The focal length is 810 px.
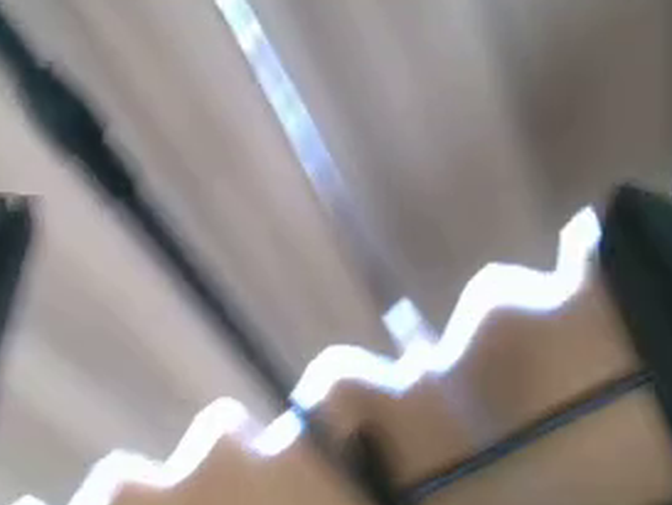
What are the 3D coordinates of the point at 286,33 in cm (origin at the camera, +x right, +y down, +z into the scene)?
(-4.4, -18.8, 68.7)

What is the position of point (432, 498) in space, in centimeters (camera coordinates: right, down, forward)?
(11.7, 30.9, 102.5)

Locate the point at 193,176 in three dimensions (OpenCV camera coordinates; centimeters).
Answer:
(-13.9, -7.4, 76.3)

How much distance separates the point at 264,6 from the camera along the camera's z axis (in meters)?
0.66

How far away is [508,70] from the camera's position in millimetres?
809

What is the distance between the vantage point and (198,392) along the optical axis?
991 mm

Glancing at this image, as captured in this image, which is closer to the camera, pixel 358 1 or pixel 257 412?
pixel 358 1

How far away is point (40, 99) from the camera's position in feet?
1.31

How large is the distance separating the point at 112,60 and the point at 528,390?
0.69 metres

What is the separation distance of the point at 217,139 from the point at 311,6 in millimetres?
148

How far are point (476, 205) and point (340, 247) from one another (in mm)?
162

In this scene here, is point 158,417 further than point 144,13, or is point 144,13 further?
point 158,417

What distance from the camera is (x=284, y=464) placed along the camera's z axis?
3.627 ft

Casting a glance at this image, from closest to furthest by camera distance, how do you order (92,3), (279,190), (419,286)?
(92,3) < (279,190) < (419,286)

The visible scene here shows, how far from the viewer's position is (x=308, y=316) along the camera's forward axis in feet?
3.19

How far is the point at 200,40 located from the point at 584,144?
471 millimetres

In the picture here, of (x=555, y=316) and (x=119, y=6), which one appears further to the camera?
(x=555, y=316)

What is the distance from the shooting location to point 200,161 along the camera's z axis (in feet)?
2.47

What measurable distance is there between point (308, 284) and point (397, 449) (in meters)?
0.29

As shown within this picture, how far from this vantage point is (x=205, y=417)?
40.80 inches

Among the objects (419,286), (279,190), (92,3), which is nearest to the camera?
(92,3)

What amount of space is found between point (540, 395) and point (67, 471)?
62.6 centimetres

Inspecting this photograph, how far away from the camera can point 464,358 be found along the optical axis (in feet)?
3.66
